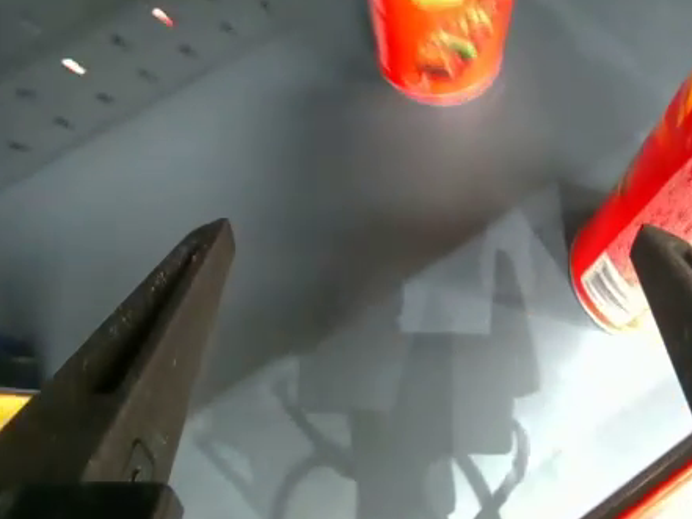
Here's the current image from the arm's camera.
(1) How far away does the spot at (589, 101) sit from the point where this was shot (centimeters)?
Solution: 24.5 centimeters
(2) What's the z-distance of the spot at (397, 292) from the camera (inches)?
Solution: 8.9 inches
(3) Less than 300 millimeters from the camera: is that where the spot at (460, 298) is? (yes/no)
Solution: yes
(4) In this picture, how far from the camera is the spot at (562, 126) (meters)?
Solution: 0.242 meters
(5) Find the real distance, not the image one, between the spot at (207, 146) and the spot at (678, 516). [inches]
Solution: 10.4 inches
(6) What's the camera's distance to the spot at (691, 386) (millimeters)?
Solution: 94 millimeters
